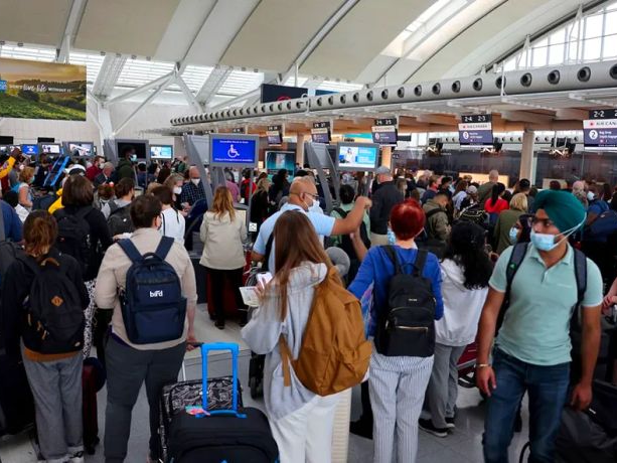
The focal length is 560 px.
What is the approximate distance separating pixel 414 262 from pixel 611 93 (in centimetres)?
801

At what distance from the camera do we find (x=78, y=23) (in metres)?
24.1

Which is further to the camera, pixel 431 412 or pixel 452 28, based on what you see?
pixel 452 28

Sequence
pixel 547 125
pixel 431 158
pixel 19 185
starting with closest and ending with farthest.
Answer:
pixel 19 185
pixel 547 125
pixel 431 158

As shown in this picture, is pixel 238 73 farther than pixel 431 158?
Yes

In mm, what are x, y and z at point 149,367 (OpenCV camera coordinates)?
(-778, 667, 2741)

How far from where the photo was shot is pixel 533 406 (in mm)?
2500

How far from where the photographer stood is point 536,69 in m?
10.2

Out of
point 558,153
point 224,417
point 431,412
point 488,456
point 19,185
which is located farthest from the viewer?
point 558,153

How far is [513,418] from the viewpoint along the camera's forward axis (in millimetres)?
2543

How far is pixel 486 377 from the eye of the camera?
246 cm

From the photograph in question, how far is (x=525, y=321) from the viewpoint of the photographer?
7.93ft

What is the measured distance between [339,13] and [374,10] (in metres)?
1.69

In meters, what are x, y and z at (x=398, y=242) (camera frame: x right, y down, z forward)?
(0.45, 0.05, 2.81)

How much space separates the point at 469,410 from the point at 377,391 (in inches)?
59.6

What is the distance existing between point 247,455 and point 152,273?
0.96 metres

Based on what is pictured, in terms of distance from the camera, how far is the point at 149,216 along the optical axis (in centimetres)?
276

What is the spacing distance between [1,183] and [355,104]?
862 centimetres

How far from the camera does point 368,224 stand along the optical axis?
6461 mm

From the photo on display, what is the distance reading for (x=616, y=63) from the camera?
853cm

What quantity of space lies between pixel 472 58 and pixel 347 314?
34.7m

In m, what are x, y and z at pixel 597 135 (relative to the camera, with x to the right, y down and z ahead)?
(5.40, -1.80, 10.53)
